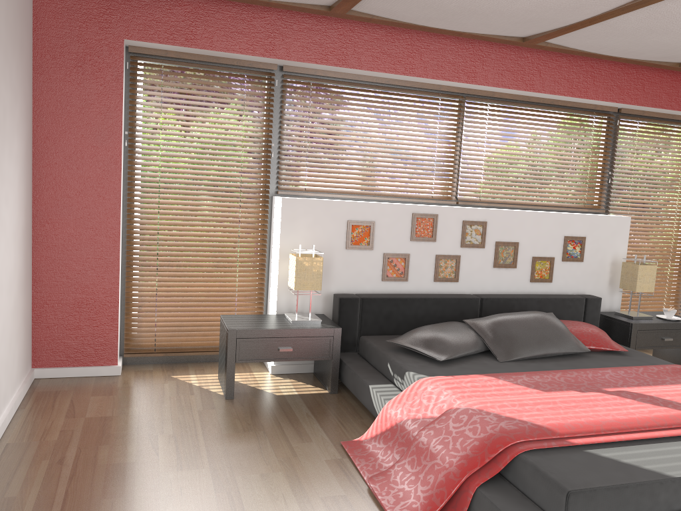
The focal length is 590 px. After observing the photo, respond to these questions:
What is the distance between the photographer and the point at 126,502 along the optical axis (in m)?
2.33

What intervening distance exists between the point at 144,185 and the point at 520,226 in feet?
8.98

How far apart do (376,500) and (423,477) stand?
0.23 metres

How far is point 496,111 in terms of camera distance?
4.61 meters

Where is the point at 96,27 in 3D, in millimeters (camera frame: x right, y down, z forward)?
(-1457, -1362, 3526)

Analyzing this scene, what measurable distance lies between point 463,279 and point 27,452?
2.99 metres

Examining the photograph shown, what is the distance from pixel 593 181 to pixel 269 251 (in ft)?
9.24

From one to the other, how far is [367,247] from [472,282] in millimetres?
898

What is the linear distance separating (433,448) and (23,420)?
210cm

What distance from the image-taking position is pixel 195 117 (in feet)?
13.1

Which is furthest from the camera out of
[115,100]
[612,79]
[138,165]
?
[612,79]

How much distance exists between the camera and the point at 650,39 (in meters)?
3.69

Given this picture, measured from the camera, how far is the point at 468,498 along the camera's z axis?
2.24 meters

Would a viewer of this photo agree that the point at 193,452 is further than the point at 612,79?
No

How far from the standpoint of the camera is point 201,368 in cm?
404

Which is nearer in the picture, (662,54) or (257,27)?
(257,27)

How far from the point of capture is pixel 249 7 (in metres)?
3.78

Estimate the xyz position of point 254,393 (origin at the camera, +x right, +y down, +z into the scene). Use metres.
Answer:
(-0.53, 0.85, 3.63)

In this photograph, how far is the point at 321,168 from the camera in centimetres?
430

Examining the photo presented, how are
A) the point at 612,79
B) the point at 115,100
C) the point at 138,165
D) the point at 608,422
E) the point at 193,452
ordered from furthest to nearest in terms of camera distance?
the point at 612,79
the point at 138,165
the point at 115,100
the point at 193,452
the point at 608,422

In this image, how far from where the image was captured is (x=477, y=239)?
439 cm

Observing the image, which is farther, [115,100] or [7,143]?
[115,100]

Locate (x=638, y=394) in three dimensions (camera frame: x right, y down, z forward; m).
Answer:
(1.48, 0.69, 2.93)
